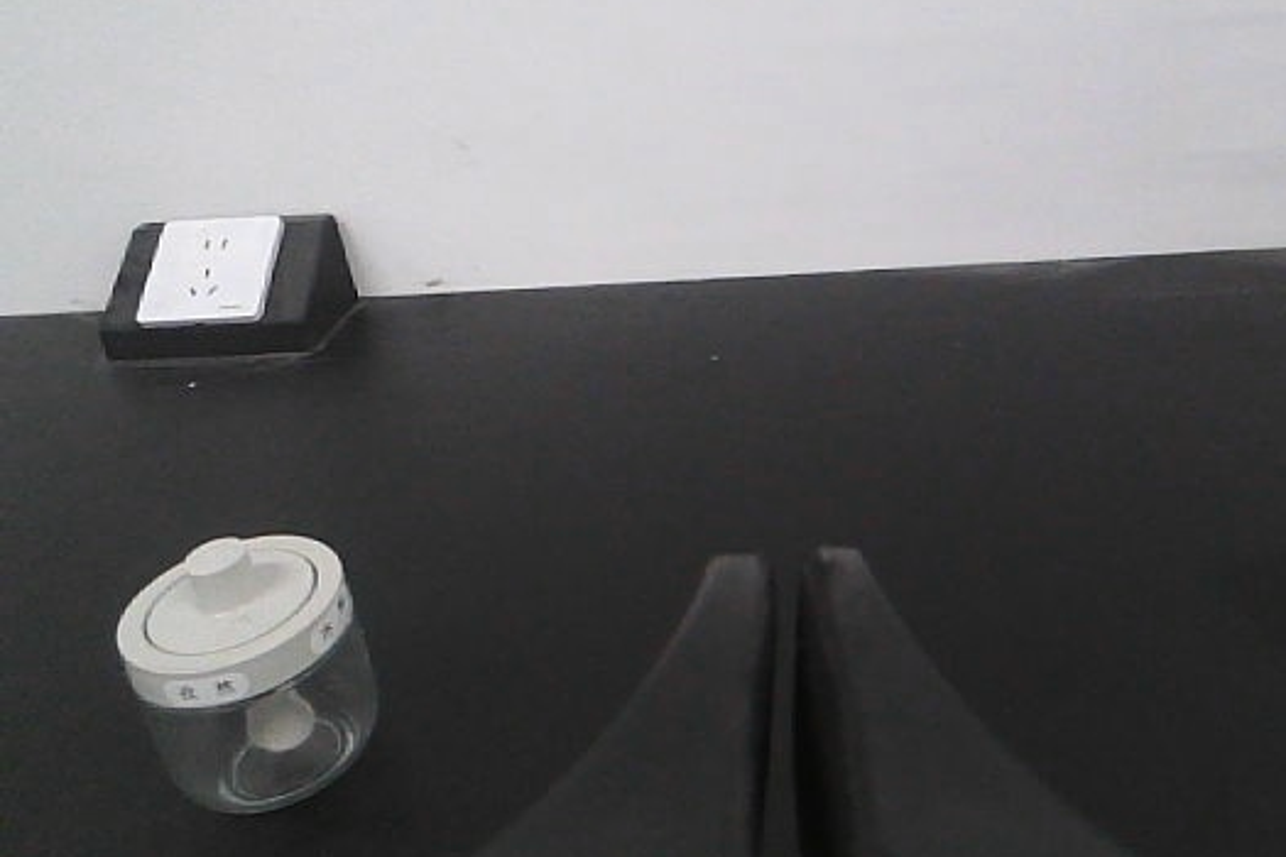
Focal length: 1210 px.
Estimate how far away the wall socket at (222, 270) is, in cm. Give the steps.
Real span ≈ 8.9 cm
Opposite edges: (148, 274), (273, 268)
Span in the image = √((273 - 148)² + (274 - 268)²) = 125 px
Distance = focal length × real span / span in the image = 1210 × 8.9 / 125 = 86.2 cm
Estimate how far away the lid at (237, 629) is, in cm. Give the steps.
Real span ≈ 6.3 cm
Opposite edges: (208, 541), (259, 695)
Span in the image = √((259 - 208)² + (695 - 541)²) = 162 px
Distance = focal length × real span / span in the image = 1210 × 6.3 / 162 = 47.1 cm
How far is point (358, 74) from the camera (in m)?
0.841
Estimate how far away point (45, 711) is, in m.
0.533
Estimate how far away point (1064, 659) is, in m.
0.516
